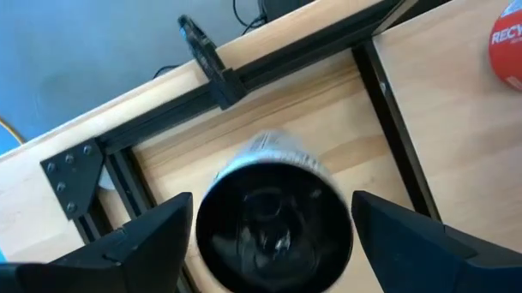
Query: Say how far the tool tip is from the plank located at [459, 107].
A. 0.194 meters
B. 0.089 meters
C. 0.426 meters
D. 0.041 meters
Result: A. 0.194 meters
